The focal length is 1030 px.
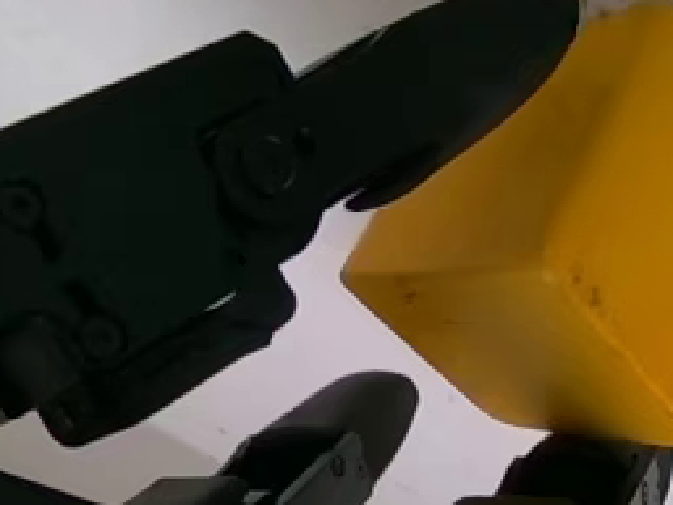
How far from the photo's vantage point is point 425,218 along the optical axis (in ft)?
0.497

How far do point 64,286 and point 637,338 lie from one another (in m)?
0.085

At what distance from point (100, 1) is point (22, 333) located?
0.172 meters

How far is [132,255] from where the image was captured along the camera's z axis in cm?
8.7

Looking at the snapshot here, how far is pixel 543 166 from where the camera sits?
0.143 metres

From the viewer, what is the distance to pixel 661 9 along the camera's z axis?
0.490 feet

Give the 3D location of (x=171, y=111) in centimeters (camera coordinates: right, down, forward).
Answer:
(-1.4, -1.2, 9.0)

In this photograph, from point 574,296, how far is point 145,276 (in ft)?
0.211

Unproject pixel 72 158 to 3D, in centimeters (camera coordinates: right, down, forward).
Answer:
(-2.1, -0.7, 8.5)

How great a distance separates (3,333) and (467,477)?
0.361 metres

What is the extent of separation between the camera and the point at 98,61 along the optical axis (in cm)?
26.7

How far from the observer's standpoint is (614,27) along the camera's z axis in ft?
0.506

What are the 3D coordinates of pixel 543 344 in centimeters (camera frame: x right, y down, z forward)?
(2.9, 1.3, 14.3)

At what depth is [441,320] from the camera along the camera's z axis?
15.0 cm

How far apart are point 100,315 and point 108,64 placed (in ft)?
0.620

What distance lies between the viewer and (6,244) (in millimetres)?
81

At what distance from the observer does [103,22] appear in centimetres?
24.9
